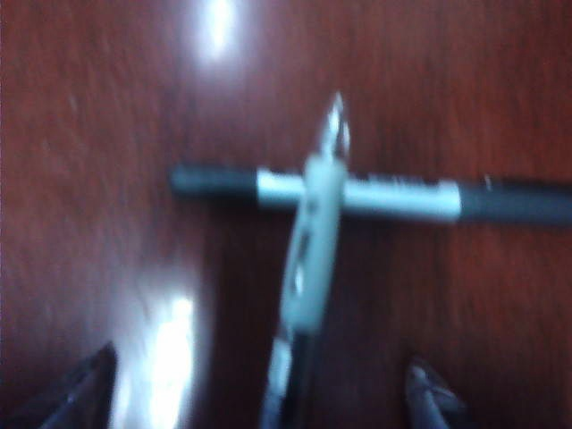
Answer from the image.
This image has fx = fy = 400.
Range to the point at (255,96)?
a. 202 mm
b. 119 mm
b.
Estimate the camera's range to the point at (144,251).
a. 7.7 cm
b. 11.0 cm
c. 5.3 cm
b.
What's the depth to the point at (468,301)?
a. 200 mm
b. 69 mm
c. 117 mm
c.
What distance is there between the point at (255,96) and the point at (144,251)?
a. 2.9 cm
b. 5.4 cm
b.
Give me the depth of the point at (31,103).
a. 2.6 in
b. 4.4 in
b.
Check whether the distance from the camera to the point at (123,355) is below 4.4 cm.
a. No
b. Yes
a.
